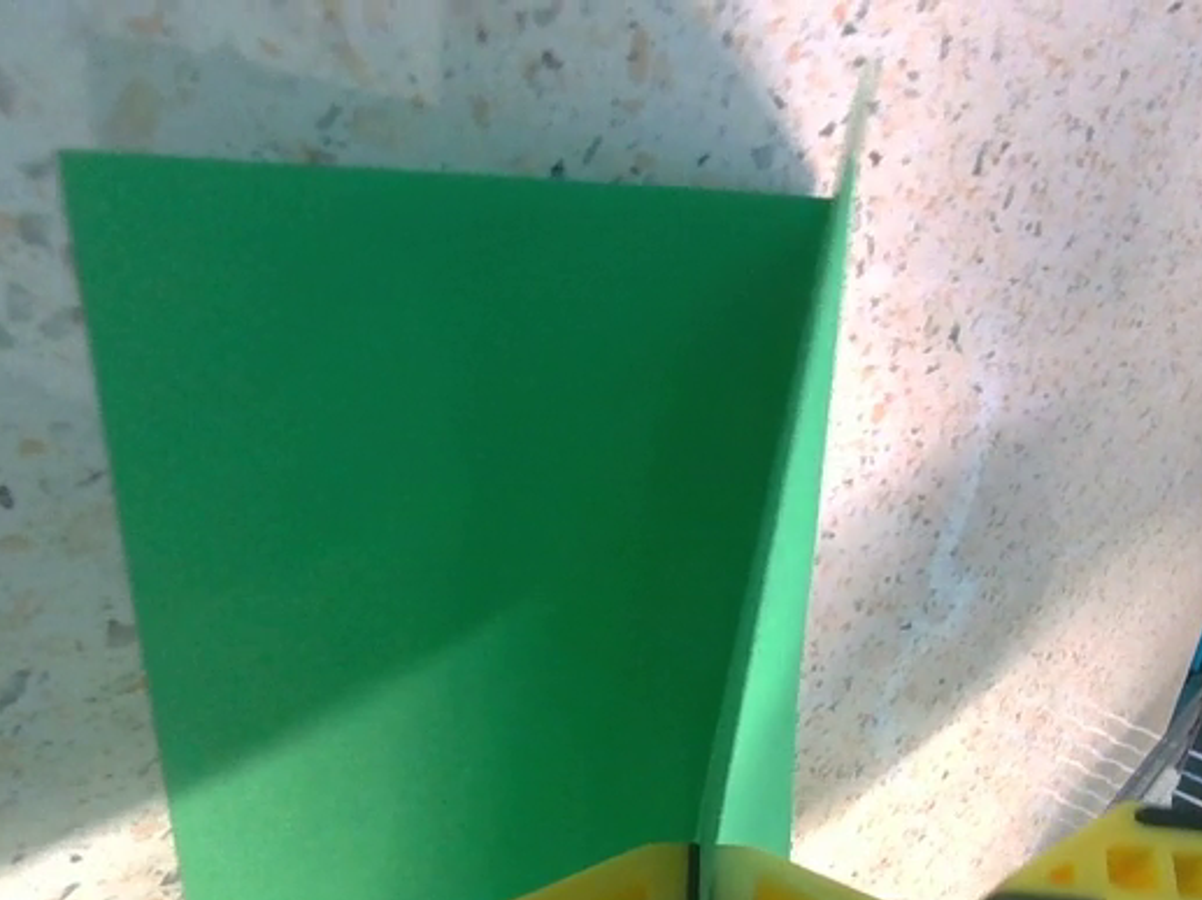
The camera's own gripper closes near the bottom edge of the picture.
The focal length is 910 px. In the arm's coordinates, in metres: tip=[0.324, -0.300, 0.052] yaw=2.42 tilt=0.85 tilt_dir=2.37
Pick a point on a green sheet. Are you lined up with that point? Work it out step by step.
Green sheet: at (468, 443)
Where the gripper would land if it went straight down: (500, 746)
Error right in the image ≈ 0.002 m
Error up in the image ≈ 0.040 m
Image right, in the arm's axes = (cos(yaw), sin(yaw)) = (cos(2.42), sin(2.42)) = (-0.751, 0.661)
Image up, in the arm's axes = (-sin(yaw), cos(yaw)) = (-0.661, -0.751)
Move = error right * image right + error up * image up = 0.002 * (-0.751, 0.661) + 0.040 * (-0.661, -0.751) = (-0.028, -0.029) m
Target = tip + move = (0.324, -0.300) + (-0.028, -0.029) = (0.296, -0.329) m
Distance to move = sqrt((-0.028)^2 + (-0.029)^2) = 0.040 m
Lined up (within 0.02 m)? 0.040 >= 0.02, so no
